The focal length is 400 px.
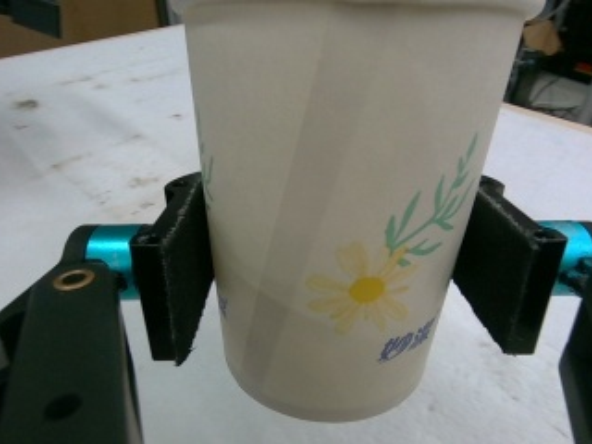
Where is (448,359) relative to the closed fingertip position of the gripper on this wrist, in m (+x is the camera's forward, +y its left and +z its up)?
(0.071, -0.061, -0.057)

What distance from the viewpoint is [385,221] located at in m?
0.069

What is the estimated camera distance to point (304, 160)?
0.212 feet

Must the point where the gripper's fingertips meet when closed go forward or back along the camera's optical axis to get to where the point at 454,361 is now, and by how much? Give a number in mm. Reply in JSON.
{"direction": "forward", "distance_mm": 70}

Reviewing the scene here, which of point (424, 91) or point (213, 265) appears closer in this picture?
point (424, 91)

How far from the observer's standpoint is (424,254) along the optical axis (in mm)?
75

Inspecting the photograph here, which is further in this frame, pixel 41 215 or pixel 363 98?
pixel 41 215

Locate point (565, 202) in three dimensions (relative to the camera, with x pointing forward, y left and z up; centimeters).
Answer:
(28.3, -19.1, 1.4)

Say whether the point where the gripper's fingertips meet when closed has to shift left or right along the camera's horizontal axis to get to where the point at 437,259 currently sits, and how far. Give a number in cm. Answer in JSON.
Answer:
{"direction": "right", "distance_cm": 1.8}

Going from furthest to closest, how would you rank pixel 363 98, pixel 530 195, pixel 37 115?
pixel 37 115 → pixel 530 195 → pixel 363 98

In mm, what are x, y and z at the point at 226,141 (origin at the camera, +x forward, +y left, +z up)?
(71, 12, 14)

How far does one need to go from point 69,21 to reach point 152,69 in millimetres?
1575

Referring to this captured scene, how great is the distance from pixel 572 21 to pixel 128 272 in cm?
298.8

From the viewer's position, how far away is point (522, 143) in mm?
351

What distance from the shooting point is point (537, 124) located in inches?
15.11

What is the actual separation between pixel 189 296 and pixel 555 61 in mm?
2983

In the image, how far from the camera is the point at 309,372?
0.084 metres

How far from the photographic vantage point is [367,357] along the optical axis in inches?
3.26

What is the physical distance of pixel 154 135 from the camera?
350mm

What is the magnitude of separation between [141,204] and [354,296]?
23.0 centimetres

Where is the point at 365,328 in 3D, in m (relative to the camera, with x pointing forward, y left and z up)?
(0.079, -0.014, -0.021)

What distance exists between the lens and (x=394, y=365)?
0.286 ft

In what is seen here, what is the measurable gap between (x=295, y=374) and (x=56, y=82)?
0.490 metres

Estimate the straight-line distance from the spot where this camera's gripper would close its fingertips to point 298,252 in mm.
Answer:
41

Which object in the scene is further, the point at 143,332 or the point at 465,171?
the point at 143,332

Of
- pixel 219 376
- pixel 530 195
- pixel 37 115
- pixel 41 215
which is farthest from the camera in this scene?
pixel 37 115

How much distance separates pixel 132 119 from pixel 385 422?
1.105 feet
